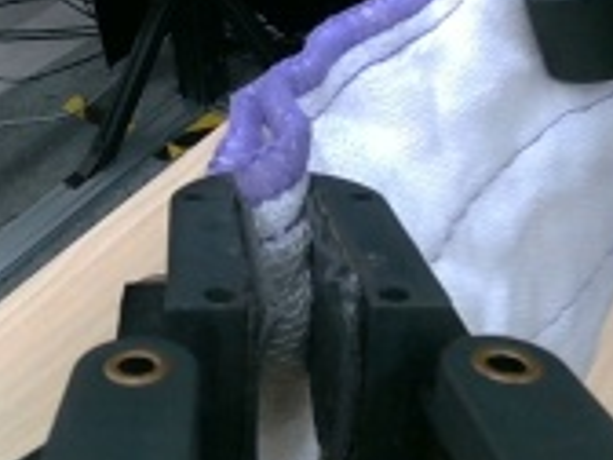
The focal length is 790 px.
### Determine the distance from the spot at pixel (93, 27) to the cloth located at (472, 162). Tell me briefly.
About 184.9cm.

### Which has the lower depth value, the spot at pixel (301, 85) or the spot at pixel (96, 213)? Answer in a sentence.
The spot at pixel (301, 85) is closer.

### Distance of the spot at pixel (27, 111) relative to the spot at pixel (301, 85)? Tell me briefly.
Roughly 160.8cm in a straight line.

